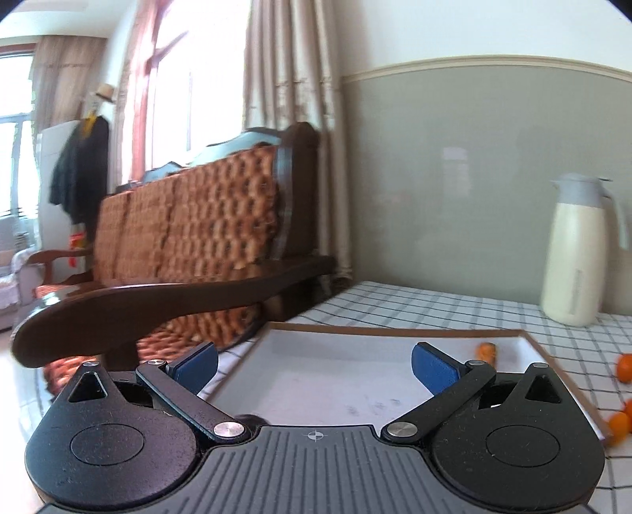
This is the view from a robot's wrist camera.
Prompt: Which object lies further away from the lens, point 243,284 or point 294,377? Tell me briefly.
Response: Of point 243,284 and point 294,377, the camera is farther from point 243,284.

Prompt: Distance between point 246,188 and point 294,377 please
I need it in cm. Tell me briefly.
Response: Going straight from point 246,188 to point 294,377 covers 51.3 centimetres.

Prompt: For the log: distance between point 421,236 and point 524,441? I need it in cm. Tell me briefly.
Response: Straight-line distance, point 421,236 to point 524,441: 65.8 centimetres.

